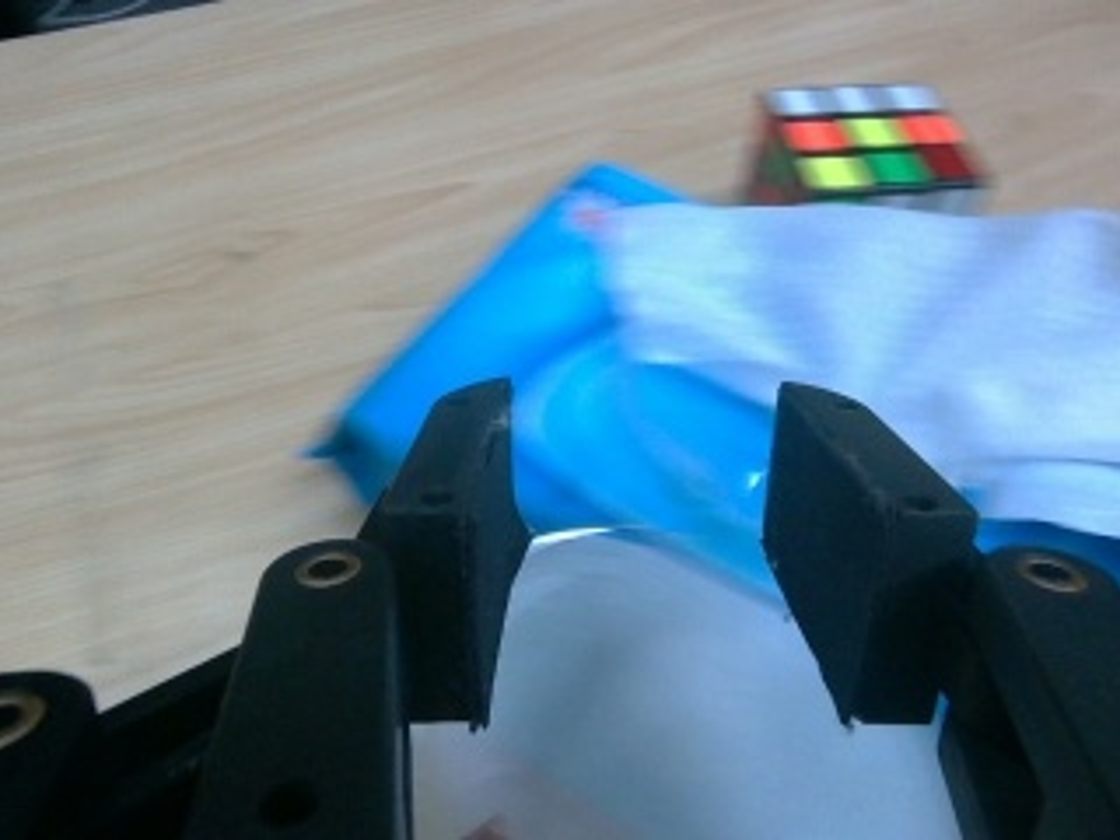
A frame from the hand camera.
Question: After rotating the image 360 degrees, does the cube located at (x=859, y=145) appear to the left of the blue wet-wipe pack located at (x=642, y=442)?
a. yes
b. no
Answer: b.

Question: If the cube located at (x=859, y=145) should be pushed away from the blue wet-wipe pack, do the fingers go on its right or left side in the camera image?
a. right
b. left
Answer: b.

